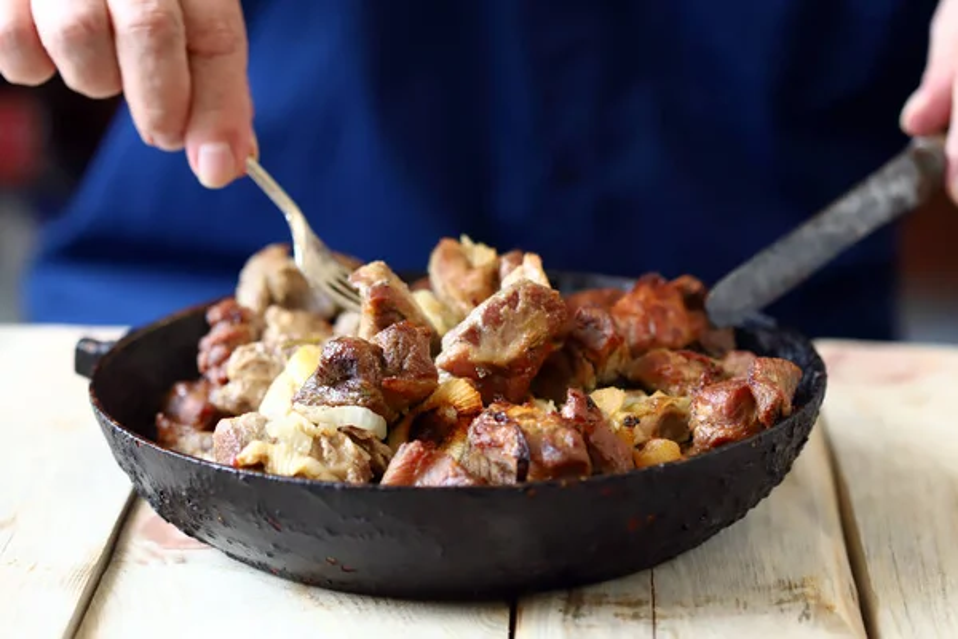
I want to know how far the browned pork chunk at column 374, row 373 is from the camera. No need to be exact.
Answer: Approximately 59 cm.
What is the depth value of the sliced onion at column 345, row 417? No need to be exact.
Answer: Approximately 59 cm.
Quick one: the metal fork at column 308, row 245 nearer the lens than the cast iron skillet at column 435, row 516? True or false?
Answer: False.
